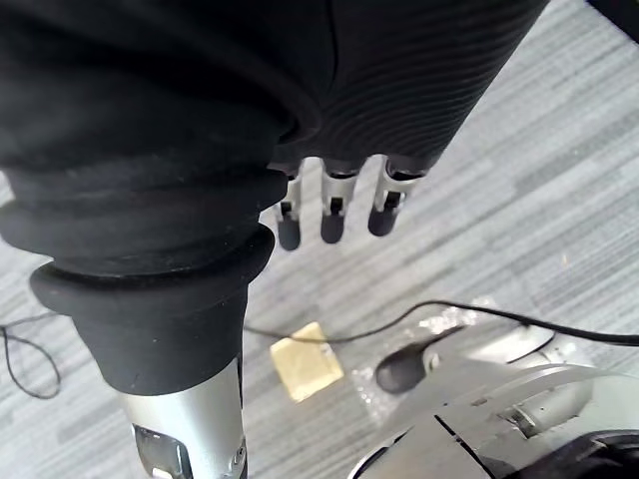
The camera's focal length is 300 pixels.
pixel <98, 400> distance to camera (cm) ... 62.1
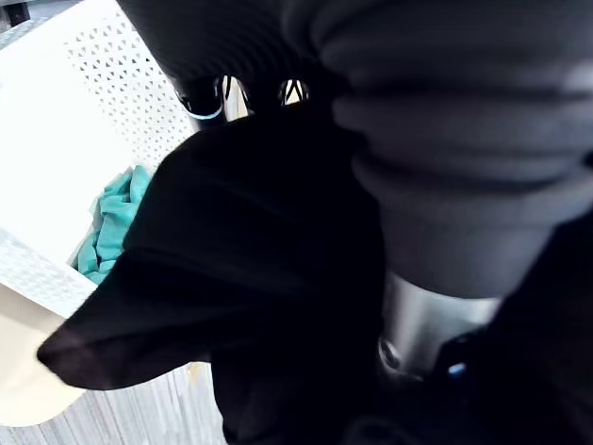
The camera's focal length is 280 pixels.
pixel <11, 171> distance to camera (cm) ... 26.0
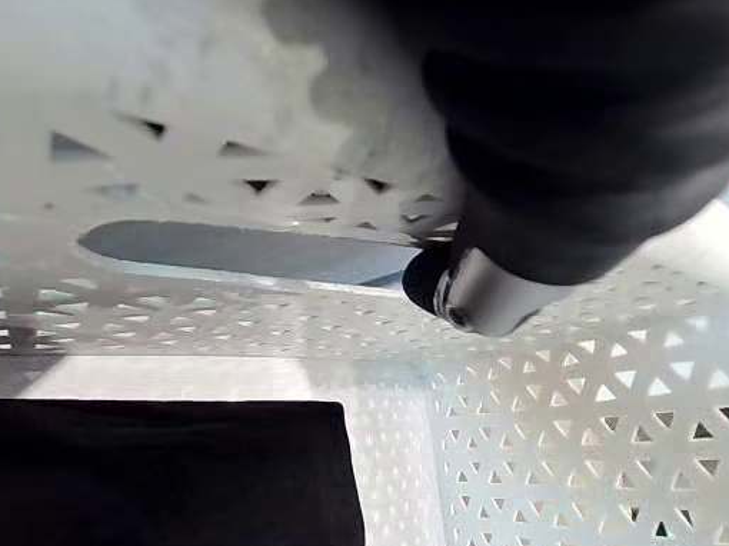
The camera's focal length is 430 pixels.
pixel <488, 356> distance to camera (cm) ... 23.3
